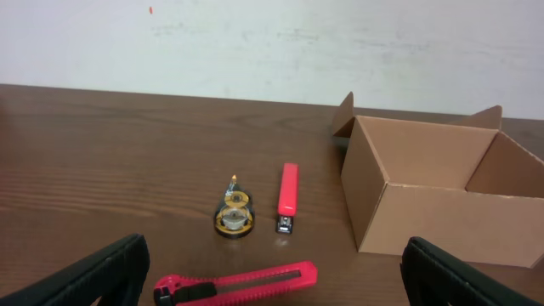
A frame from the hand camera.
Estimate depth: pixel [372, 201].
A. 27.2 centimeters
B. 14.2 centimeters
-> A
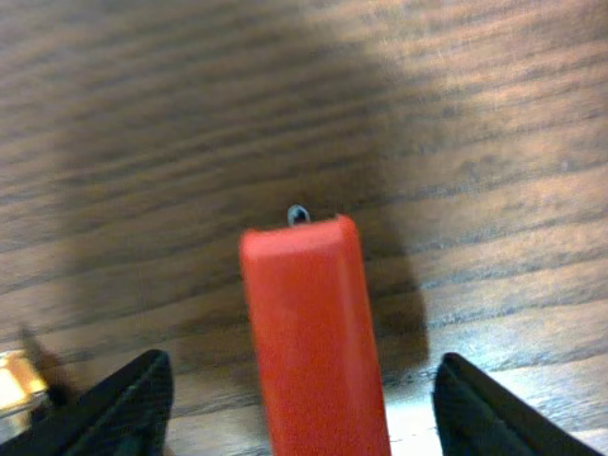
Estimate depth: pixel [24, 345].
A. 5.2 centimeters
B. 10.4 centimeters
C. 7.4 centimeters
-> B
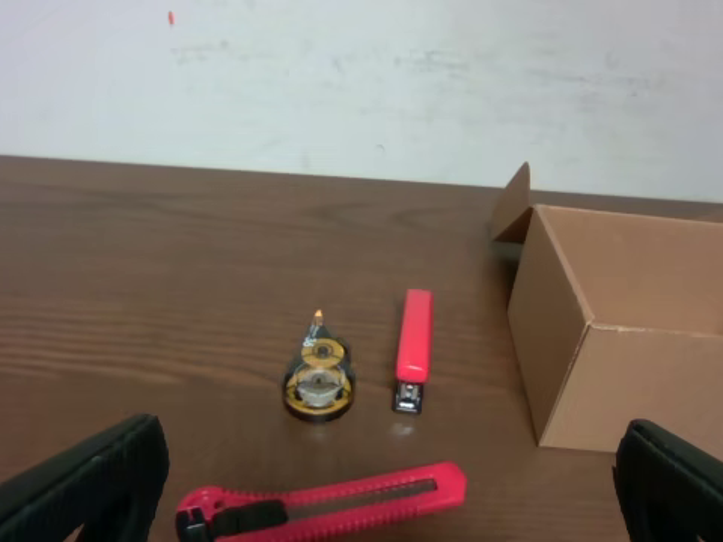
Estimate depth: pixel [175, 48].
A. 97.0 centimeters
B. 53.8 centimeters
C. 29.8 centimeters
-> B
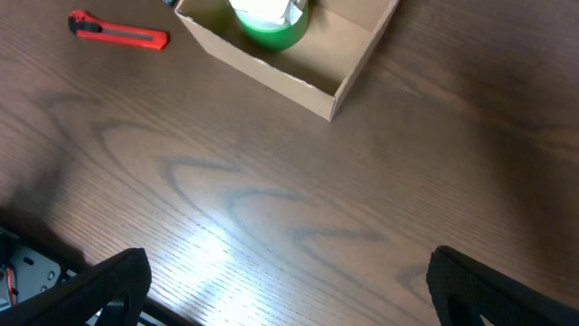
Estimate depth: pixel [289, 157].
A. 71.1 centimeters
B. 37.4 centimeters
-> B
